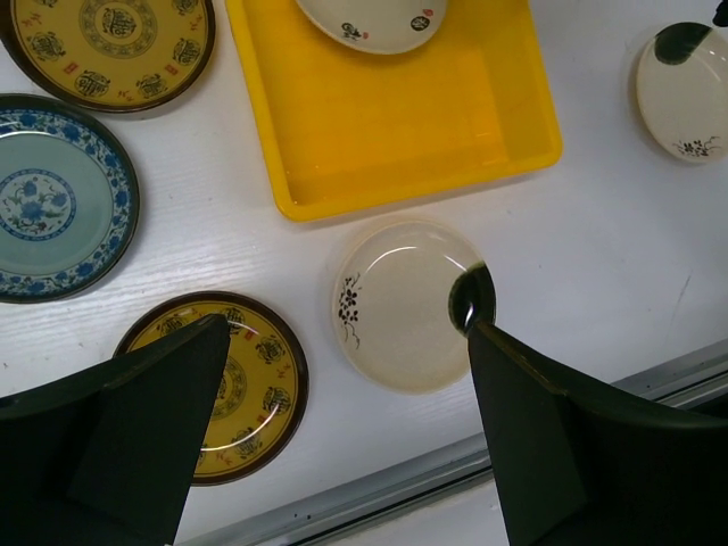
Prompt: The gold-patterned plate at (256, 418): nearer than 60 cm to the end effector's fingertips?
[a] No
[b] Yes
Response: b

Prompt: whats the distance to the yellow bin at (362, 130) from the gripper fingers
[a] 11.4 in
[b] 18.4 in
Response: a

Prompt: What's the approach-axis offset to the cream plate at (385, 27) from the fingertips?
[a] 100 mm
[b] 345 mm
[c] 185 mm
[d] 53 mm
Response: b

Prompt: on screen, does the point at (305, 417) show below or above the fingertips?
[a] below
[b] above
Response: a

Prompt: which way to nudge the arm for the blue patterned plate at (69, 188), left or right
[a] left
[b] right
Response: a

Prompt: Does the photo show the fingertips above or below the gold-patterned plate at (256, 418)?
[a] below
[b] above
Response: b

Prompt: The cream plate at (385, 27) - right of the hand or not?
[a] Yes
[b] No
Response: a

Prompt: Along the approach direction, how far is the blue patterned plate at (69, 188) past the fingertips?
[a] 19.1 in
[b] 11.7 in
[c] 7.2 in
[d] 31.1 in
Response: c

